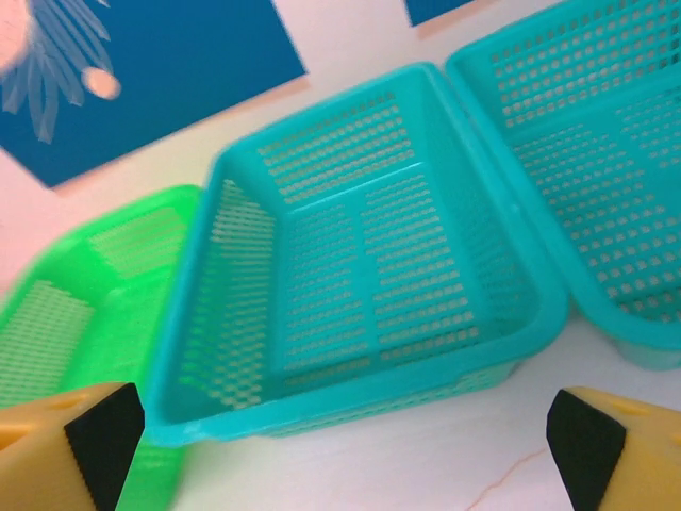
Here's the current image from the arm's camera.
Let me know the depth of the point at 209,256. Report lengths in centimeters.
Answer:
Close to 37.9 cm.
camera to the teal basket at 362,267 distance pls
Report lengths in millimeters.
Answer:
Maybe 412 mm.
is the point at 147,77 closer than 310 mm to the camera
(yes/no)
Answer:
no
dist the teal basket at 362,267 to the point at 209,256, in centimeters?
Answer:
Just about 14.5 cm.
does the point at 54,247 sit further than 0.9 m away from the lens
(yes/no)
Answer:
no
